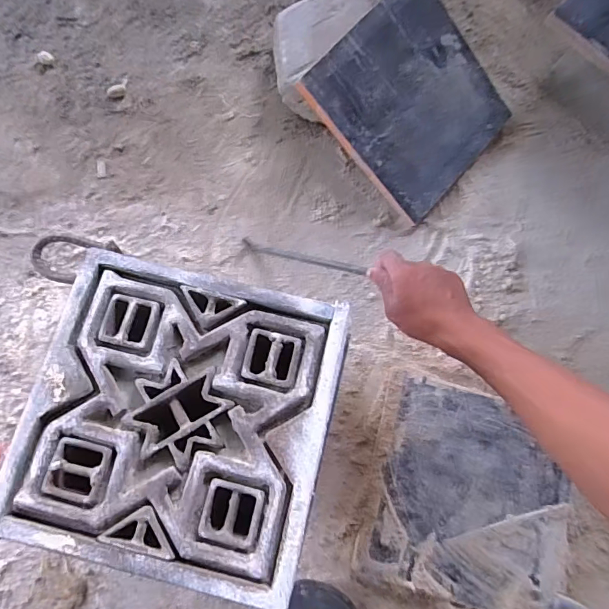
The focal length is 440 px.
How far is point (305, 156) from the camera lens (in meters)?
0.663

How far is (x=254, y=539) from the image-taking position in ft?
1.027

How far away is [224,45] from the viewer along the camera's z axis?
0.704 m

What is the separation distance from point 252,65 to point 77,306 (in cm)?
51.4

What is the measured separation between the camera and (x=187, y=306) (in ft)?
1.189

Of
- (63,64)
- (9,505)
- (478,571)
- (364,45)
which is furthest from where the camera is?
(63,64)

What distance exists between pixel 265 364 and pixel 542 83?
686 mm

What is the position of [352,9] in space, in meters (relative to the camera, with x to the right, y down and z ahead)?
(0.068, -0.424, 0.668)

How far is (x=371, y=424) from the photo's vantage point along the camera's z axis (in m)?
0.572

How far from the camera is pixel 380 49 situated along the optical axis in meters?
0.620

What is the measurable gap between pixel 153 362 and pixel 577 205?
2.181ft

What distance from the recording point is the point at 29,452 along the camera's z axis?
0.318 m

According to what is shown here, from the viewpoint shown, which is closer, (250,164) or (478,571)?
(478,571)

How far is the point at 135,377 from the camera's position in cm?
34.5

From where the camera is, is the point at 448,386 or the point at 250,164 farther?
the point at 250,164

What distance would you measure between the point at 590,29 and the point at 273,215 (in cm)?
47.8

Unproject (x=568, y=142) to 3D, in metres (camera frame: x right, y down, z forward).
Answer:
(0.406, -0.248, 0.720)

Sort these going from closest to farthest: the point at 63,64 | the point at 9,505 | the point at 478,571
1. the point at 9,505
2. the point at 478,571
3. the point at 63,64

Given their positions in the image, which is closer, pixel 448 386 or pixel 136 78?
pixel 448 386

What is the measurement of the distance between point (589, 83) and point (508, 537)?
2.084ft

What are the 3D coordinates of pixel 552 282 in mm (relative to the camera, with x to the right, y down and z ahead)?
(353, -29, 657)

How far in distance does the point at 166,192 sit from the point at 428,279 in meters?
0.396

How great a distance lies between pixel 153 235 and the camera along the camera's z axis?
2.033 feet
